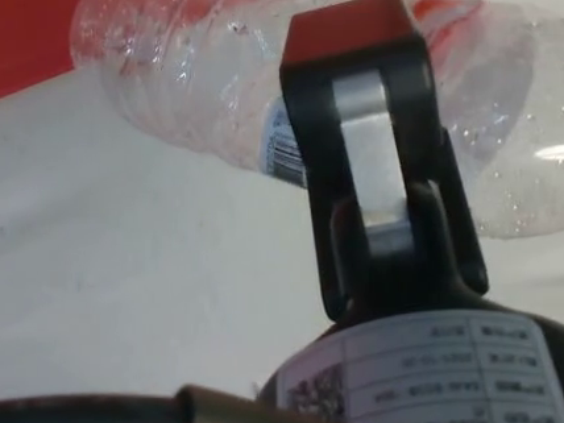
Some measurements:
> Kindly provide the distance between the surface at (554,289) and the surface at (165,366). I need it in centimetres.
37
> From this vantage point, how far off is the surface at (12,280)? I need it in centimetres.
56
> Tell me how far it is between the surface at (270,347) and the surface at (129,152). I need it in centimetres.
26
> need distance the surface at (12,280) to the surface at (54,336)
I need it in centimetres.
7
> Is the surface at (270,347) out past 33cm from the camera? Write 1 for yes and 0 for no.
1
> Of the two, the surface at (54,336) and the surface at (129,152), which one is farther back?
surface at (54,336)
